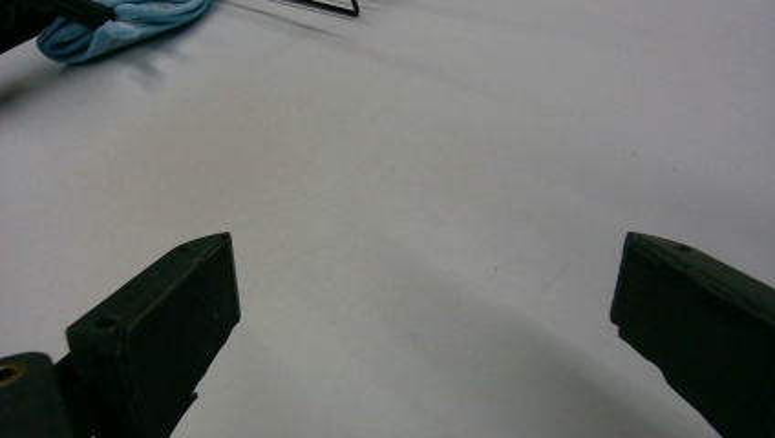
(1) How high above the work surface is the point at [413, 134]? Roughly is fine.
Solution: 0 mm
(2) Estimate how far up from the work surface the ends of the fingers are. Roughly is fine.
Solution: 43 mm
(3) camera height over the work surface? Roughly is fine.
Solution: 135 mm
